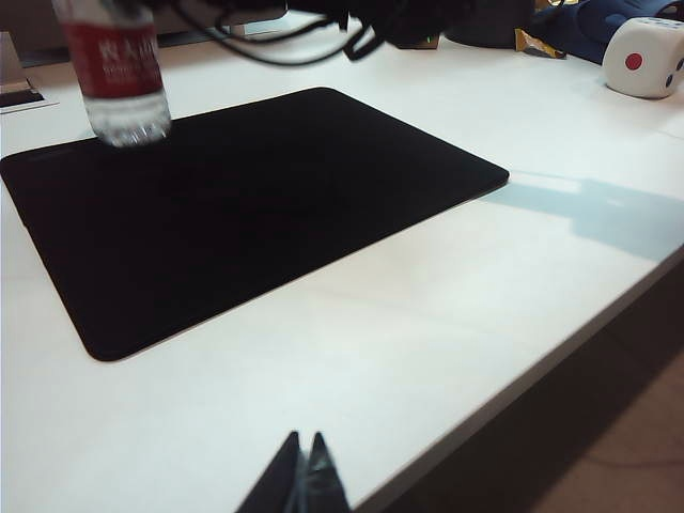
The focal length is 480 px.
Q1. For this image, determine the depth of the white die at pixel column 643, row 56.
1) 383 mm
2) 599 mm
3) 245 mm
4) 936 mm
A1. 2

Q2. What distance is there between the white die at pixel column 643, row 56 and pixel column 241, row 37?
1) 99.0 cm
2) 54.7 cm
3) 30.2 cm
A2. 2

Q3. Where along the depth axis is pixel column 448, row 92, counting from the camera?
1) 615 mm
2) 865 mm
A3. 1

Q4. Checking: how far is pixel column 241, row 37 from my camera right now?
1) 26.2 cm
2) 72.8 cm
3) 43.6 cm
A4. 2

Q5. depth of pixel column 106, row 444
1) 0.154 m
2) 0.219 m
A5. 2

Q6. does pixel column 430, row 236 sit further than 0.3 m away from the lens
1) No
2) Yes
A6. 2

